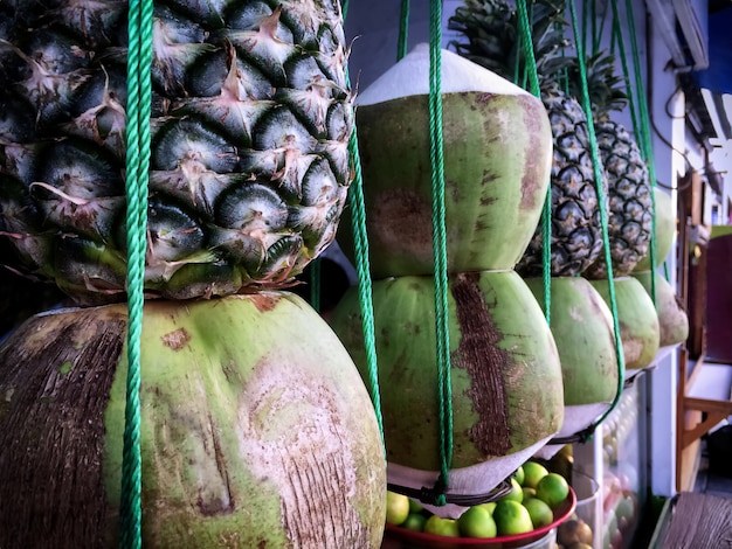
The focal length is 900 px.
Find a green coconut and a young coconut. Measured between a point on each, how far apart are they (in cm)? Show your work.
Green coconut: at (471, 168), depth: about 59.4 cm
Young coconut: at (478, 379), depth: about 58.2 cm
Offset in the image plane: about 13.8 cm
Depth offset = 59.4 - 58.2 = 1.2 cm
Straight-line distance = sqrt(offset in the image plane^2 + depth offset^2) = sqrt(13.8^2 + 1.2^2) = 13.9 cm
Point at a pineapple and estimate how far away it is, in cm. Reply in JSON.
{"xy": [619, 169], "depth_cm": 91.8}
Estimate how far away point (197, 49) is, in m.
0.414
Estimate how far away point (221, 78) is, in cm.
41.5
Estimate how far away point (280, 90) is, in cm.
42.9
